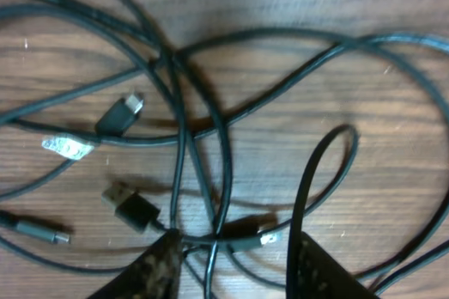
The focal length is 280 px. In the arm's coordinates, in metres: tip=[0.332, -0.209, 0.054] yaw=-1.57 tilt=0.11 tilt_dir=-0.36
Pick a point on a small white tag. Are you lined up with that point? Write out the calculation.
Small white tag: at (73, 148)
Where the gripper would land: (233, 171)
Error right in the picture ≈ -0.081 m
Error up in the picture ≈ 0.014 m
Picture right, in the arm's axes = (cos(yaw), sin(yaw)) = (cos(-1.57), sin(-1.57)) = (0.001, -1.000)
Picture up, in the arm's axes = (-sin(yaw), cos(yaw)) = (1.000, 0.001)
Move = error right * picture right + error up * picture up = -0.081 * (0.001, -1.000) + 0.014 * (1.000, 0.001) = (0.014, 0.081) m
Target = tip + move = (0.332, -0.209) + (0.014, 0.081) = (0.346, -0.128) m
Length of the move = sqrt(0.014^2 + 0.081^2) = 0.082 m
Lined up (within 0.02 m)? 0.082 >= 0.02, so no
